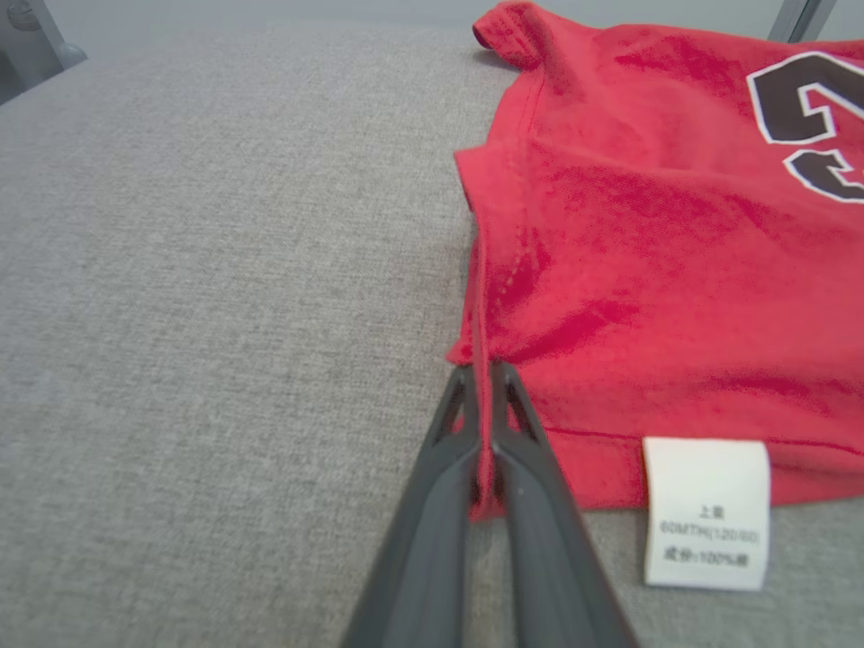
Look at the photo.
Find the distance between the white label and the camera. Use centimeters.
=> Around 9 cm.
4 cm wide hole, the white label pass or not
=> yes
